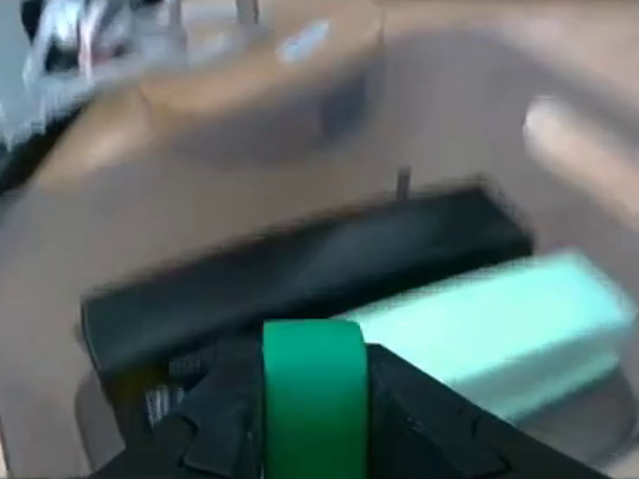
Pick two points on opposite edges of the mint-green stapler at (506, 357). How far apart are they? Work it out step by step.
Physical size ≈ 4.5 cm
Edge pixels: (477, 274), (526, 415)
Size in the image = √((526 - 477)² + (415 - 274)²) = 149 px
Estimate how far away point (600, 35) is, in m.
0.295
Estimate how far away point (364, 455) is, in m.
0.090
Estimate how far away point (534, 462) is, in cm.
6.2
